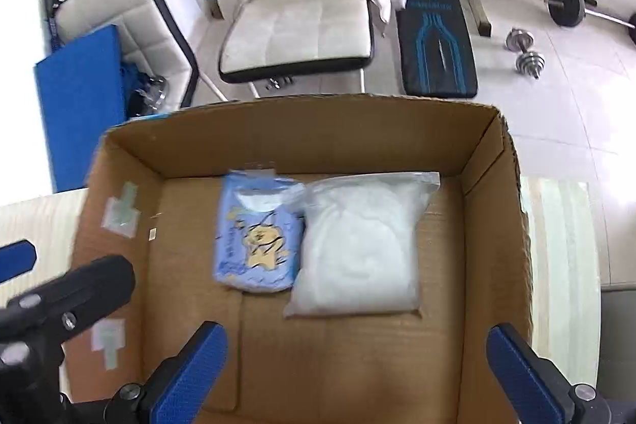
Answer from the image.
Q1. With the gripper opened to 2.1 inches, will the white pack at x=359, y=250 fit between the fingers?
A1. No

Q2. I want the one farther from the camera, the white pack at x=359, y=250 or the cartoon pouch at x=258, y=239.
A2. cartoon pouch

